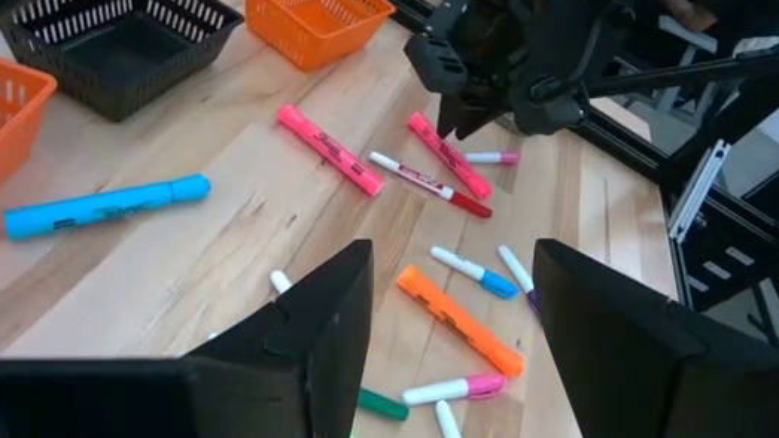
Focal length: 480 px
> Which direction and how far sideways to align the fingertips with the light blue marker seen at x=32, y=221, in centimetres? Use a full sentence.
The arm's lateral step to align the jaws with the light blue marker seen at x=32, y=221 is 24 cm left.
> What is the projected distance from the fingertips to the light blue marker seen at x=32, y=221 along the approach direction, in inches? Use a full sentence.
Looking down the gripper's axis, the fingertips are behind the light blue marker seen at x=32, y=221 by 6 in.
